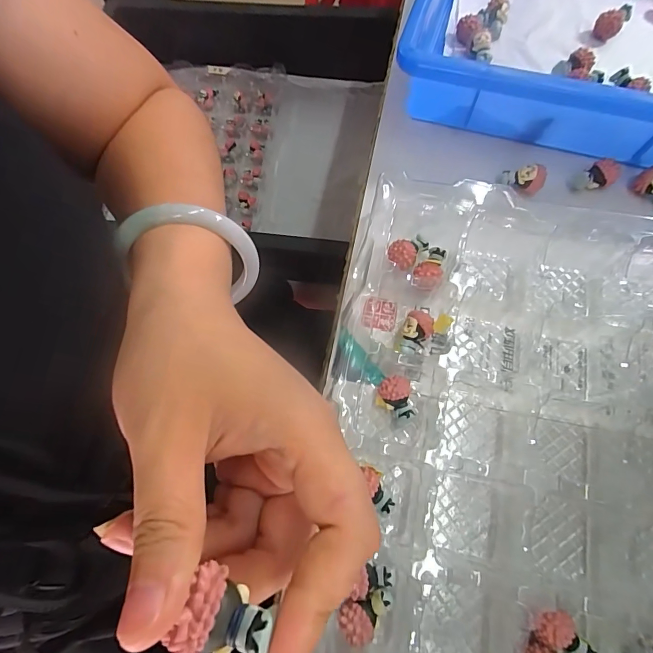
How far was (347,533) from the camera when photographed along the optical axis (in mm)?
98

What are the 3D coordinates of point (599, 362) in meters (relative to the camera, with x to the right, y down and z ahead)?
(0.176, 0.023, 0.254)

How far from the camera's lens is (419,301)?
0.270 m

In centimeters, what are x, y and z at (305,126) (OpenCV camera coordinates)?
(-3.6, -35.3, 69.6)

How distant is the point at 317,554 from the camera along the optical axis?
98 millimetres

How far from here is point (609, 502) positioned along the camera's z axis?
0.227m

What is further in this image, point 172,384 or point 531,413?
point 531,413

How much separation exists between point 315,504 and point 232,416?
34 millimetres

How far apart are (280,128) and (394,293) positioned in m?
0.557

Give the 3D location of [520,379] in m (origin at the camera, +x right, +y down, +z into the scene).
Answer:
(0.124, 0.034, 0.252)

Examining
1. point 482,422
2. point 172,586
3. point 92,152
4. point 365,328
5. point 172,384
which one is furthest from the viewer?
point 365,328

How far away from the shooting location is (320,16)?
60.6 cm

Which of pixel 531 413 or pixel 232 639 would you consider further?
pixel 531 413

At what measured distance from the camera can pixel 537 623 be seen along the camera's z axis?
198mm

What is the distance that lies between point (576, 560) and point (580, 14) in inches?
16.59

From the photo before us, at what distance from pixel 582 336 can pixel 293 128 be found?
613 mm

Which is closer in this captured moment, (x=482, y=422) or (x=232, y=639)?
(x=232, y=639)

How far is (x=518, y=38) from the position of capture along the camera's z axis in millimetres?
346

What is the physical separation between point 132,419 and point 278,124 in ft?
2.318

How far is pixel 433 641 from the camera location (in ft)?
0.681

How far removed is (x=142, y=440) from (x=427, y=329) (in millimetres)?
182

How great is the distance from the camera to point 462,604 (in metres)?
0.214

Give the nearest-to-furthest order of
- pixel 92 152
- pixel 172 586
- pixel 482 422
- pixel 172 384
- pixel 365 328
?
pixel 172 586 < pixel 172 384 < pixel 92 152 < pixel 482 422 < pixel 365 328
